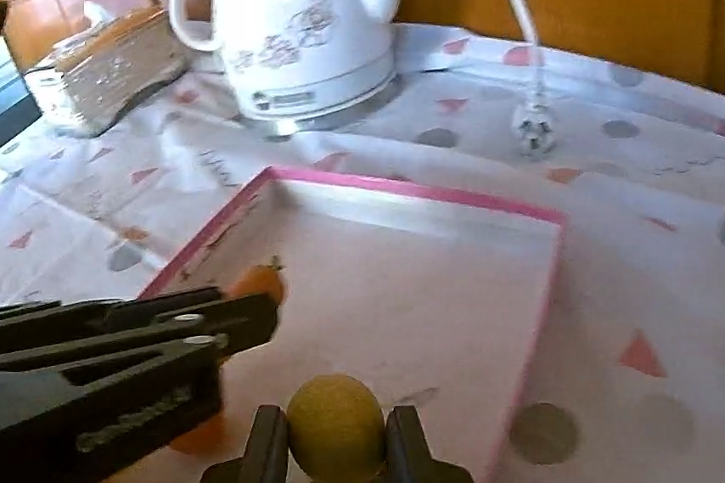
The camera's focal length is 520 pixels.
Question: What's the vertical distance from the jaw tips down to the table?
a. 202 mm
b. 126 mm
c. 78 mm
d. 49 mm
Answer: c

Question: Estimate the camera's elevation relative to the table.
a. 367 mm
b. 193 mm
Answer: b

